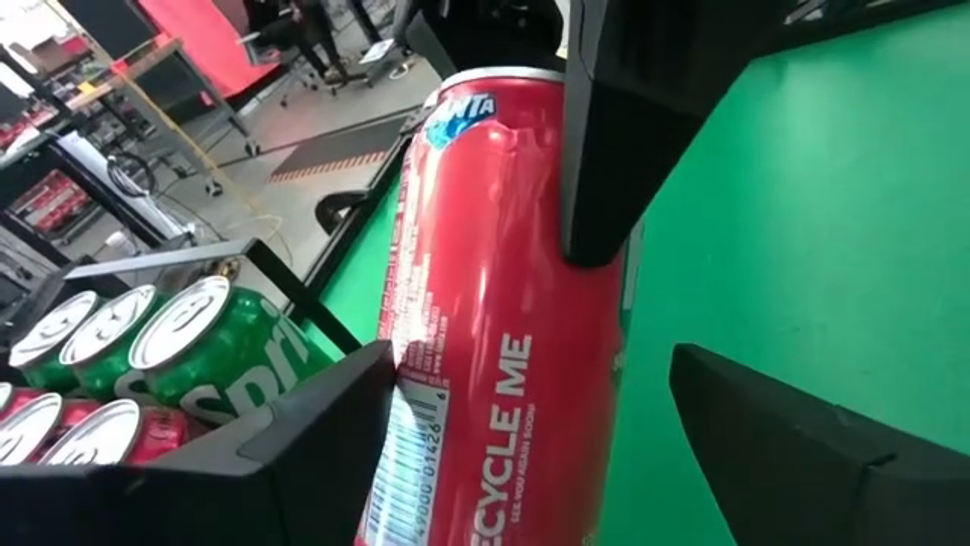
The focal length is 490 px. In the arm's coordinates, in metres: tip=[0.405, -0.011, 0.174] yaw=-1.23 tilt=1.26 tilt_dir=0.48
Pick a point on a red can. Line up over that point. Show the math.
Red can: at (500, 319)
Where the gripper would land: (534, 363)
Error right in the picture ≈ -0.002 m
Error up in the picture ≈ 0.001 m
Picture right, in the arm's axes = (cos(yaw), sin(yaw)) = (cos(-1.23), sin(-1.23)) = (0.334, -0.942)
Picture up, in the arm's axes = (-sin(yaw), cos(yaw)) = (0.942, 0.334)
Move = error right · picture right + error up · picture up = -0.002 · (0.334, -0.942) + 0.001 · (0.942, 0.334) = (0.000, 0.002) m
Target = tip + move = (0.405, -0.011) + (0.000, 0.002) = (0.405, -0.009) m
Distance to move = √(0.000² + 0.002²) = 0.002 m
Lined up to begin with (within 0.02 m)? 0.002 < 0.02, so yes
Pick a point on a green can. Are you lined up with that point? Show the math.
Green can: at (223, 354)
Where the gripper would land: (534, 363)
Error right in the picture ≈ -0.146 m
Error up in the picture ≈ 0.070 m
Picture right, in the arm's axes = (cos(yaw), sin(yaw)) = (cos(-1.23), sin(-1.23)) = (0.334, -0.942)
Picture up, in the arm's axes = (-sin(yaw), cos(yaw)) = (0.942, 0.334)
Move = error right · picture right + error up · picture up = -0.146 · (0.334, -0.942) + 0.070 · (0.942, 0.334) = (0.017, 0.161) m
Target = tip + move = (0.405, -0.011) + (0.017, 0.161) = (0.422, 0.150) m
Distance to move = √(0.017² + 0.161²) = 0.162 m
Lined up (within 0.02 m)? 0.162 ≥ 0.02, so no
